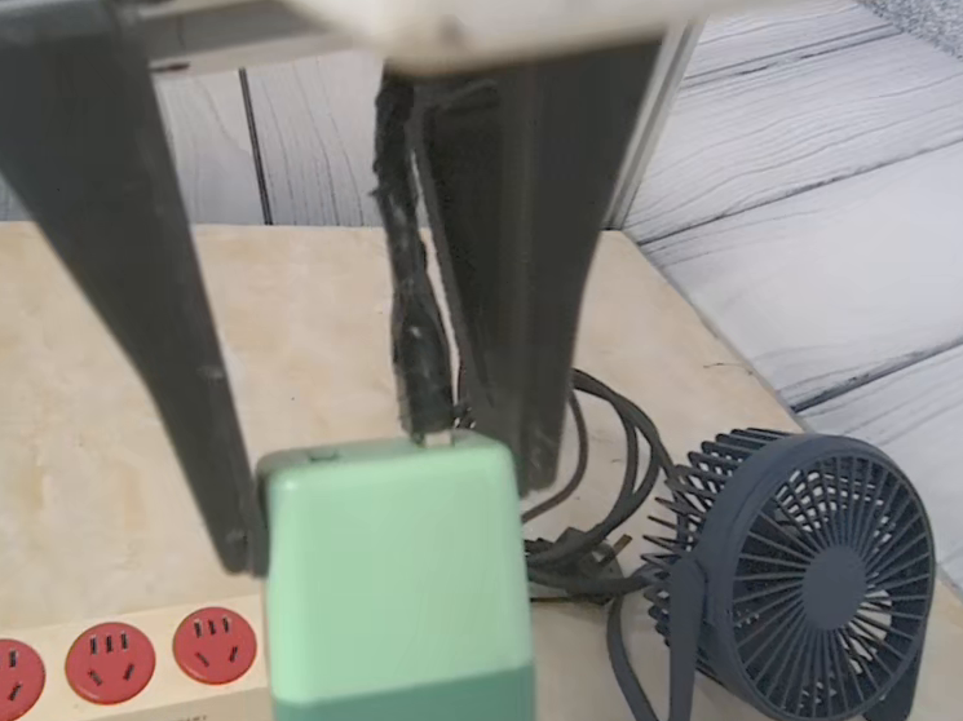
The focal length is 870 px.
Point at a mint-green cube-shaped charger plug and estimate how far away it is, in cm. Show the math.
Location: (402, 645)
Edge pixels: (266, 621), (526, 595)
Size in pixels = sqrt((526 - 266)**2 + (621 - 595)**2) = 261 px
Physical size ~ 3.9 cm
Depth = focal length * physical size / size in pixels = 870 * 3.9 / 261 = 13.0 cm
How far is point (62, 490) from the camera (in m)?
0.462
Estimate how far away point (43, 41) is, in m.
0.092
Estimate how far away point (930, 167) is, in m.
0.572
